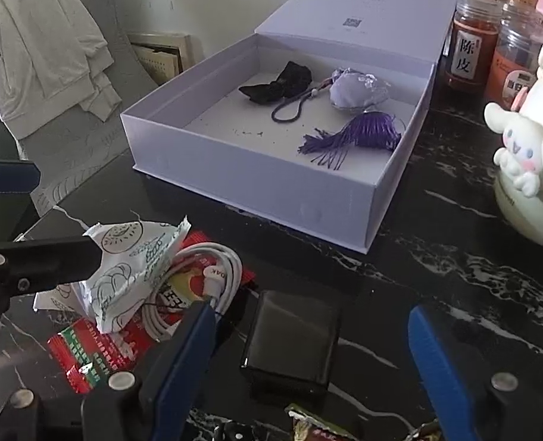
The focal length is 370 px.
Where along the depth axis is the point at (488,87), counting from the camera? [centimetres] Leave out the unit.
36.5
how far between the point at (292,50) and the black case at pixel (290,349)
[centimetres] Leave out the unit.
35.8
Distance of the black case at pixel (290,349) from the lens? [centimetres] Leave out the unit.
16.8
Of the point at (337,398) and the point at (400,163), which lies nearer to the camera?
point at (337,398)
